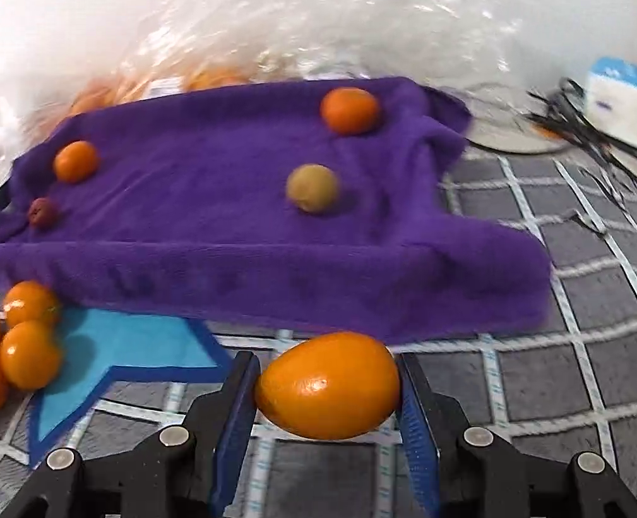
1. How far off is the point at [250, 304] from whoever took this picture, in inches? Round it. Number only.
6
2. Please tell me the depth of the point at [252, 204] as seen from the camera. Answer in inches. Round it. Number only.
9
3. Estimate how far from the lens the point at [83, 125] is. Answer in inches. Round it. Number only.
13
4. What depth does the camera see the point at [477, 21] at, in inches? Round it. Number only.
12
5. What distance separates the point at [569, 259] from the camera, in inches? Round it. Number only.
7
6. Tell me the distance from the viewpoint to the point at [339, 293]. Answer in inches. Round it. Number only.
6
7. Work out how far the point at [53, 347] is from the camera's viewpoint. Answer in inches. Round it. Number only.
6
